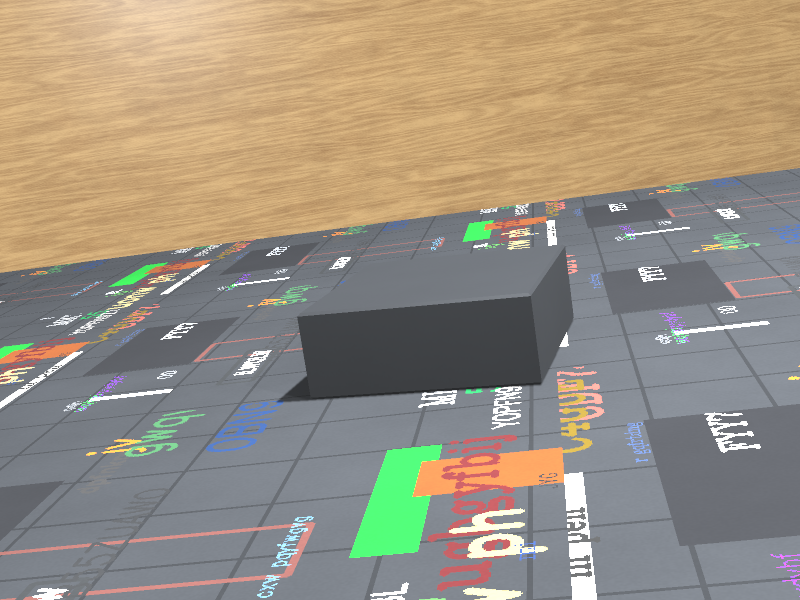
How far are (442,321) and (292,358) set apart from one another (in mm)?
86

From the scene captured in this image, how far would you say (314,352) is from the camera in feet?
1.098

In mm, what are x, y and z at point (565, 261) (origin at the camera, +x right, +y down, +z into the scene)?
(53, -12, 380)

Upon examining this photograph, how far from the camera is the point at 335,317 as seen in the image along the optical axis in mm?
331

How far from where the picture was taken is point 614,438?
0.884ft

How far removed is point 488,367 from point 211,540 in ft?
0.345

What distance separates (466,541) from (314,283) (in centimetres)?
31.2

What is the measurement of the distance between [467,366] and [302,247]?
33.3 centimetres

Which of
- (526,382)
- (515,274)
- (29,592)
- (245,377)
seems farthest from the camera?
(245,377)

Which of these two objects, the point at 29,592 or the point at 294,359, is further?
the point at 294,359

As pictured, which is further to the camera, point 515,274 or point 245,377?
point 245,377

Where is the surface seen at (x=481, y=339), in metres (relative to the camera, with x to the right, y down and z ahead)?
(0.022, 0.011, 0.321)

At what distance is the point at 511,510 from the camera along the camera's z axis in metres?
0.237

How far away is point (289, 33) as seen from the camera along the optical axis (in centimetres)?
252.4

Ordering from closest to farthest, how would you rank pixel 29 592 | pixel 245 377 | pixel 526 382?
pixel 29 592, pixel 526 382, pixel 245 377

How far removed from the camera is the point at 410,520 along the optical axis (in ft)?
0.785

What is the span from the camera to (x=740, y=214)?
1.777 feet

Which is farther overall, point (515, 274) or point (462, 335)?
point (515, 274)

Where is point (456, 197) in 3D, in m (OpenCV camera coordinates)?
(0.128, -0.231, 2.670)

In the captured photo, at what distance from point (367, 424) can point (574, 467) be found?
70mm

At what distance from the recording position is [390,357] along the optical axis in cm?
32.9

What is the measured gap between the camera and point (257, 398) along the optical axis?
0.349 metres

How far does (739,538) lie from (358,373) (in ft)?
0.475
